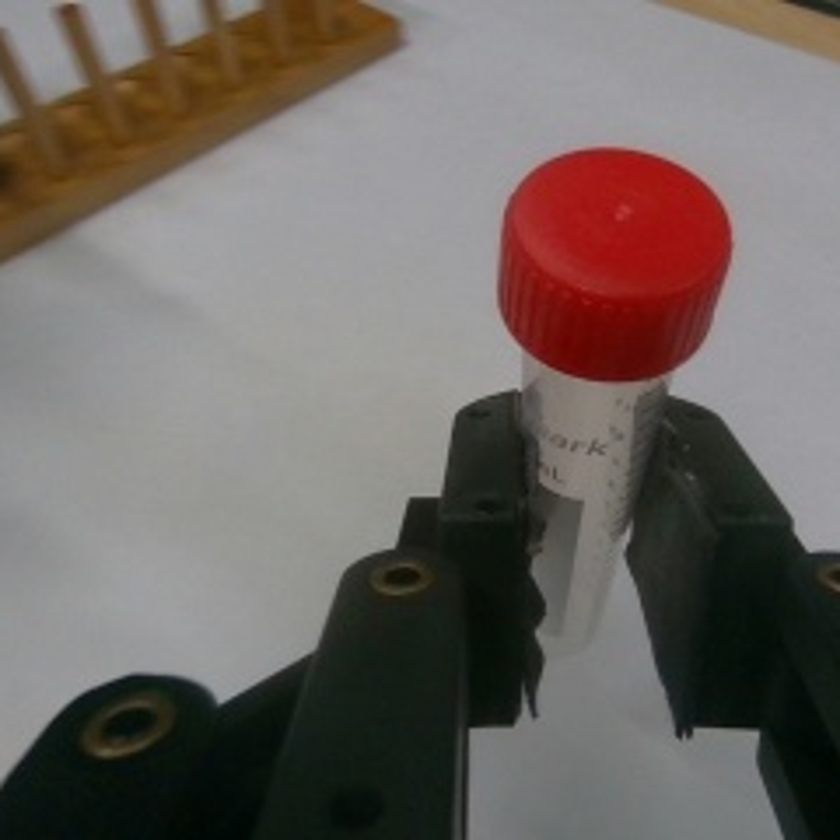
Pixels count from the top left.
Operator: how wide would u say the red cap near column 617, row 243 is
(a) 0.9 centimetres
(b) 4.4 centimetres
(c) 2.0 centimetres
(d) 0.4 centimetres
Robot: c
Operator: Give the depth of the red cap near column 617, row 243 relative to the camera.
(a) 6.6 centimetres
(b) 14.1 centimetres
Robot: a
